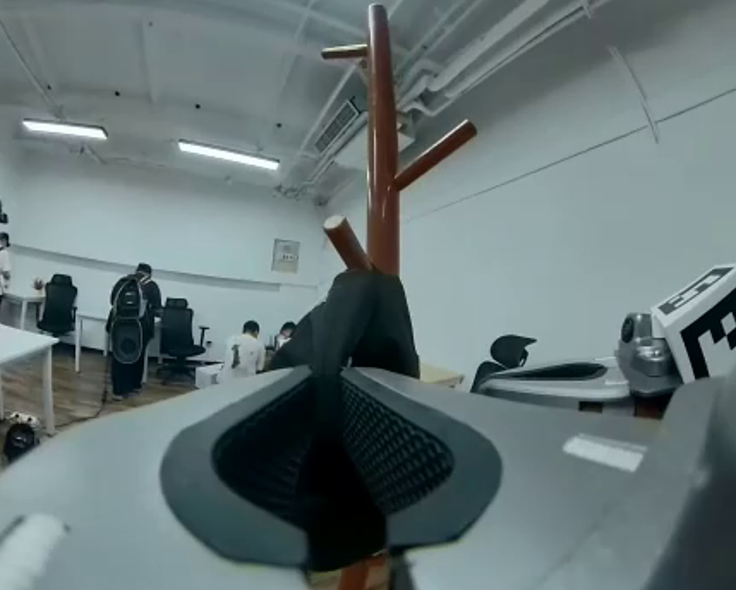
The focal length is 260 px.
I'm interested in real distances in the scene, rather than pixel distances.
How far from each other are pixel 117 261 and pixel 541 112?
5.325 meters

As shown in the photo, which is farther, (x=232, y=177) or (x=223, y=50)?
(x=232, y=177)

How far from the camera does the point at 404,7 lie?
4.358 ft

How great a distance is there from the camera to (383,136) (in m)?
0.228

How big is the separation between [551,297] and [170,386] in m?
3.909

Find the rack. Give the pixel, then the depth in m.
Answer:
(378,153), 0.228 m

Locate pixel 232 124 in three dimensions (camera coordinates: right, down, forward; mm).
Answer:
(-1719, -2174, 2570)

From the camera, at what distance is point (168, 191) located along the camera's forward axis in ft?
10.240

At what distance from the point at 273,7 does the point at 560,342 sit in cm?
323.5

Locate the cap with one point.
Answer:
[361,321]

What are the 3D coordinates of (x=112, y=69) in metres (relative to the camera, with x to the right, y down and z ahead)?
(-2.675, -2.296, 1.255)

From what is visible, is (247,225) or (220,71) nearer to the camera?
(220,71)

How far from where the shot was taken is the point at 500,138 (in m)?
1.813

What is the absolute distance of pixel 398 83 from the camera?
181.2cm

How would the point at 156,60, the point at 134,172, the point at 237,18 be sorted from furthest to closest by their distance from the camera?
the point at 134,172 → the point at 156,60 → the point at 237,18

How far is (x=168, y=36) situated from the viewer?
3.864 ft

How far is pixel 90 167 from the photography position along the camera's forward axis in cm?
233.1

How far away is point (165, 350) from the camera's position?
2.882 metres

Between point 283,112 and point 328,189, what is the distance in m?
1.832
